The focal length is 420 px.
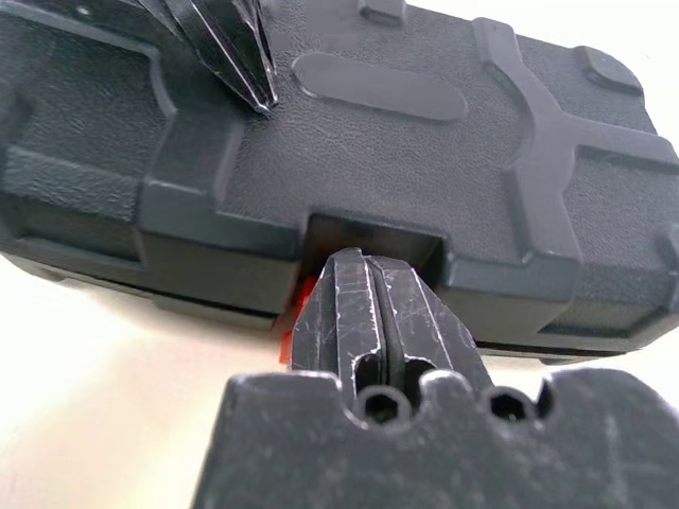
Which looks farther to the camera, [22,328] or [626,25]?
[626,25]

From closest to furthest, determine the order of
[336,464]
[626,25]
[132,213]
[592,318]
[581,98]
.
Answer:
[336,464]
[132,213]
[592,318]
[581,98]
[626,25]

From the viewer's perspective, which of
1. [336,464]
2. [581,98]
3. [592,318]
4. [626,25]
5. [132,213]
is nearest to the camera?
[336,464]

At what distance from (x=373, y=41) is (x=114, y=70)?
8.8cm

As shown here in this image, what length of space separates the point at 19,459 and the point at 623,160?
0.212 m

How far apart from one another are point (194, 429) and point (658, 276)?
0.148 meters

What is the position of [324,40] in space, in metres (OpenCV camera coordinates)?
(-0.005, -0.075, 0.146)

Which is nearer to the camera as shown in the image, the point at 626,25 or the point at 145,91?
the point at 145,91

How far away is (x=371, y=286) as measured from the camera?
0.262 feet

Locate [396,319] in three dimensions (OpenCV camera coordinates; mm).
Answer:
(10, 11, 69)

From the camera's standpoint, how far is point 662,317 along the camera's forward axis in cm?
12.5

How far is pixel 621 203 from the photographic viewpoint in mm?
133

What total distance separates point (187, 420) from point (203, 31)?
11.4 cm

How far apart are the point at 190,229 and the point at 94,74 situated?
0.056 metres

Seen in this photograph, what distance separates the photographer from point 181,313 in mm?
138

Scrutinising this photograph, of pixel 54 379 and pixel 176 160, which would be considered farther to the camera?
pixel 54 379

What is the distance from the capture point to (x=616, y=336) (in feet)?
0.437

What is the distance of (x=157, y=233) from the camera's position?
0.333 feet

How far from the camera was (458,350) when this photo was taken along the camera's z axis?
0.212 feet

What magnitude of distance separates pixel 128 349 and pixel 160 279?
0.038 meters

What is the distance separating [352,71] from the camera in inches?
5.52

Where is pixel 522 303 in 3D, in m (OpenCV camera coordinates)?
(0.049, 0.013, 0.112)

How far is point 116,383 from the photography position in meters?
0.132
